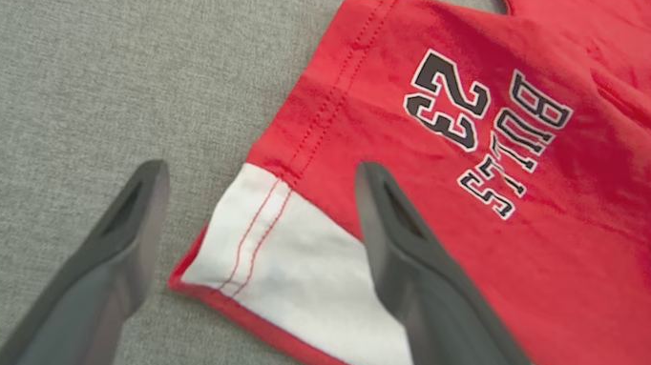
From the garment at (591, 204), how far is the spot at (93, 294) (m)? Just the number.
0.190
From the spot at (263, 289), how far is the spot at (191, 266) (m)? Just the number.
0.022
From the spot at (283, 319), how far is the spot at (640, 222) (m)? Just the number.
0.149
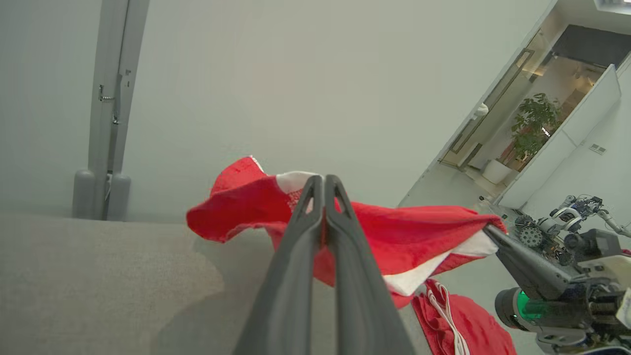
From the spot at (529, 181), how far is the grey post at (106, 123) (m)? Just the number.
3.847
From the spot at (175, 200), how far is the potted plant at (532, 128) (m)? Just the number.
4.179
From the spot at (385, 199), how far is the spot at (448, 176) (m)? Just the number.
2.733
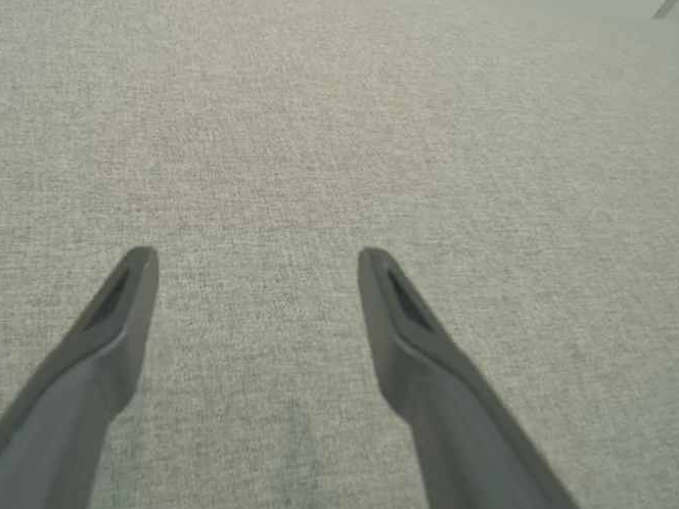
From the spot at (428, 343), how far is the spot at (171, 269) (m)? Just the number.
0.094
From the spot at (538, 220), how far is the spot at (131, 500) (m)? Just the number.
0.180
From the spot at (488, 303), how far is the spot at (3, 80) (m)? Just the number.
0.199
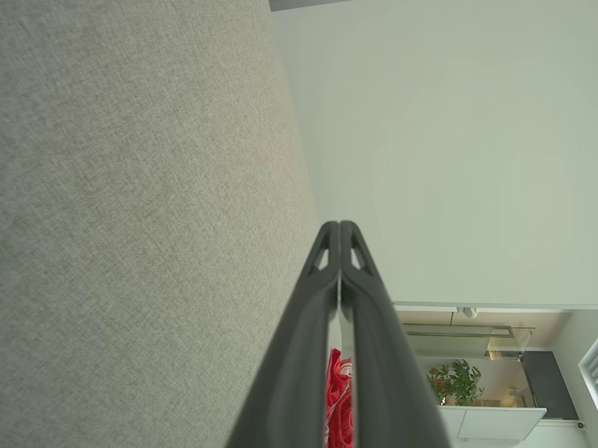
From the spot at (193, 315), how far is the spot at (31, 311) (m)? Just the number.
0.087
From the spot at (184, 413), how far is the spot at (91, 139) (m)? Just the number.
0.170
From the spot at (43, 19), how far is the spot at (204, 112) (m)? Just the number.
0.093
